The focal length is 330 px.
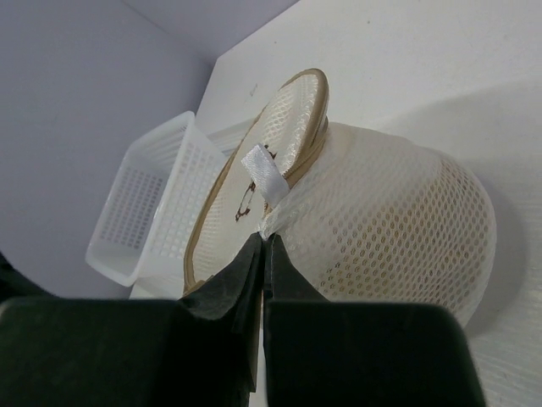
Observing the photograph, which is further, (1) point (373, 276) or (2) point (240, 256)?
(1) point (373, 276)

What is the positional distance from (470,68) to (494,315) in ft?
0.680

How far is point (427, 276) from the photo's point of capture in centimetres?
16.8

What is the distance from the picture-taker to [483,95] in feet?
0.887

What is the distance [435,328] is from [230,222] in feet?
0.674

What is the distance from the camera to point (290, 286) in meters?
0.087

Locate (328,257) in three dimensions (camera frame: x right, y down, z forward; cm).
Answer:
(2.2, 2.4, 14.6)

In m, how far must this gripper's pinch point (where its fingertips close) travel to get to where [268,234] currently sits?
0.013

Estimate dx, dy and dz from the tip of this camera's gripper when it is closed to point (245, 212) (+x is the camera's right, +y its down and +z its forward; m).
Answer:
(-0.016, -0.011, 0.070)

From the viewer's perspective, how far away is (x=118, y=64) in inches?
29.34

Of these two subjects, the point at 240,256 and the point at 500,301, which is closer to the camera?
the point at 240,256

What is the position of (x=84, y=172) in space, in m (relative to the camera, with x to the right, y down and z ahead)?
(-0.409, -0.061, 0.697)

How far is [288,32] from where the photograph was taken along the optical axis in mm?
587

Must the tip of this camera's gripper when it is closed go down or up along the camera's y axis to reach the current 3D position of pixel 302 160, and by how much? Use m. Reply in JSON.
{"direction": "up", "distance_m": 0.036}

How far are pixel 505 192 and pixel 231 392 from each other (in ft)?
0.791

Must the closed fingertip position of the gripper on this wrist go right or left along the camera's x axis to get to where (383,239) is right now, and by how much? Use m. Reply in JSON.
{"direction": "right", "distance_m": 0.055}

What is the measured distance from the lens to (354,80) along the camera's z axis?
40.2 cm

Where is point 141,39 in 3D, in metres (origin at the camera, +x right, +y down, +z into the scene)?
(-0.321, -0.382, 0.778)

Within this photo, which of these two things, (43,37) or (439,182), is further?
(43,37)

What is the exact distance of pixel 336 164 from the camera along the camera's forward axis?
15.4 centimetres

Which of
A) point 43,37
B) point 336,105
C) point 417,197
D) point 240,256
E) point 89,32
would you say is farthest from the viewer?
point 89,32

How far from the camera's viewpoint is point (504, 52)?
270 mm

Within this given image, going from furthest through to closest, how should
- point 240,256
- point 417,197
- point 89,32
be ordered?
point 89,32 > point 417,197 > point 240,256

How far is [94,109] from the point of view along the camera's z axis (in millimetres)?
712

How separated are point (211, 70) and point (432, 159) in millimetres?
815

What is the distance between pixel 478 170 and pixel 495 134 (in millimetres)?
30

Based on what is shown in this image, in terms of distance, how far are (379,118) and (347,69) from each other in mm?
107
